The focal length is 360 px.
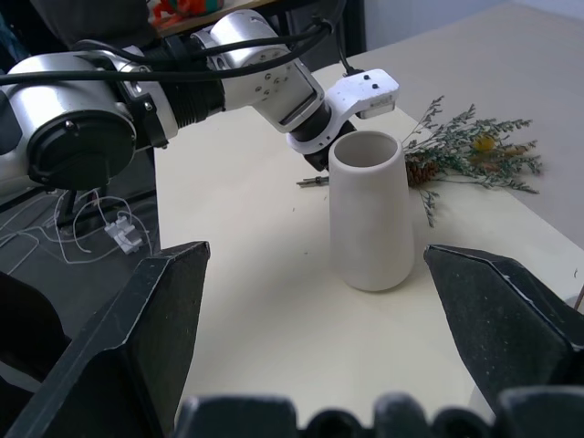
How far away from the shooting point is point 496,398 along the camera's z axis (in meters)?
0.073

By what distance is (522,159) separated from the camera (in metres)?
0.423

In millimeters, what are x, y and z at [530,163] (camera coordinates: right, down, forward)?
(284, -65, 420)

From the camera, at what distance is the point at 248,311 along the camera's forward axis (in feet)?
1.139

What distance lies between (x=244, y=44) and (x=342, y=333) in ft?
0.810

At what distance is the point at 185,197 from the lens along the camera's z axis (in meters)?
0.500

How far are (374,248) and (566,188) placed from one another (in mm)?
255

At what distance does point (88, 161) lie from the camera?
0.231 metres

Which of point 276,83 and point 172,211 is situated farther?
point 172,211

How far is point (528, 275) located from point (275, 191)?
41.1cm

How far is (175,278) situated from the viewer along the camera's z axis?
0.077 meters

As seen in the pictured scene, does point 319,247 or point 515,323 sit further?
point 319,247

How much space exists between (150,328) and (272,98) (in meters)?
0.269

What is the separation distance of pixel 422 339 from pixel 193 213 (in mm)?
309

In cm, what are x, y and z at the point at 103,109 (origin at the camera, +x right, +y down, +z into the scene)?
(-11.5, -6.8, 22.1)

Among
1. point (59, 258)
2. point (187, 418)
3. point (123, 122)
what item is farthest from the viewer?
point (59, 258)

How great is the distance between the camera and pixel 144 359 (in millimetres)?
61

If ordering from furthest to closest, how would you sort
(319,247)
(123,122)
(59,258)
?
(59,258) > (319,247) > (123,122)

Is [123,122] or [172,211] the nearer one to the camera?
[123,122]

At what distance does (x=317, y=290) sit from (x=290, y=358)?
71mm

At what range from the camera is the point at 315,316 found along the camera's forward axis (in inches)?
13.11

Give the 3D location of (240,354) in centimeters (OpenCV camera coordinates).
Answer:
(-4.3, 12.0, 31.8)

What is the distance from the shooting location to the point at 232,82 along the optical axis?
26.9 centimetres
